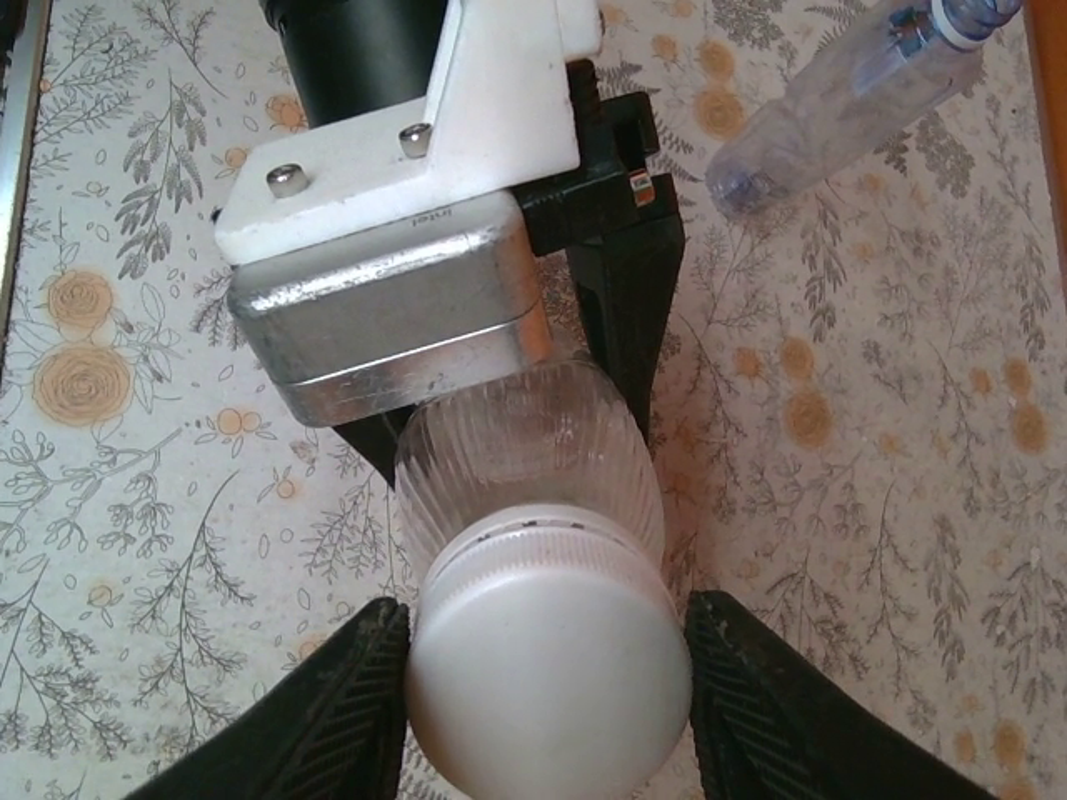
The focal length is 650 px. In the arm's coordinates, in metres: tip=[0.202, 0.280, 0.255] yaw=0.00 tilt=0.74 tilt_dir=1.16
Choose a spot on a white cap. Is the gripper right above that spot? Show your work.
White cap: at (551, 687)
Where the gripper would land: (549, 623)
Error right in the picture ≈ -0.004 m
Error up in the picture ≈ -0.006 m
Picture right, in the arm's axes = (cos(yaw), sin(yaw)) = (cos(0.00), sin(0.00)) = (1.000, 0.000)
Picture up, in the arm's axes = (-sin(yaw), cos(yaw)) = (0.000, 1.000)
Move = error right × picture right + error up × picture up = -0.004 × (1.000, 0.000) + (-0.006) × (0.000, 1.000) = (-0.004, -0.006) m
Goal = tip + move = (0.202, 0.280) + (-0.004, -0.006) = (0.198, 0.274) m
Length of the move = √((-0.004)² + (-0.006)²) = 0.007 m
Lined up (within 0.02 m)? 0.007 < 0.02, so yes
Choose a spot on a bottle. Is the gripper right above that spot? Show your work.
Bottle: at (909, 54)
Where the gripper would land: (549, 623)
Error right in the picture ≈ 0.206 m
Error up in the picture ≈ 0.219 m
Picture right, in the arm's axes = (cos(yaw), sin(yaw)) = (cos(0.00), sin(0.00)) = (1.000, 0.000)
Picture up, in the arm's axes = (-sin(yaw), cos(yaw)) = (0.000, 1.000)
Move = error right × picture right + error up × picture up = 0.206 × (1.000, 0.000) + 0.219 × (0.000, 1.000) = (0.206, 0.219) m
Goal = tip + move = (0.202, 0.280) + (0.206, 0.219) = (0.408, 0.499) m
Length of the move = √(0.206² + 0.219²) = 0.301 m
Lined up (within 0.02 m)? 0.301 ≥ 0.02, so no
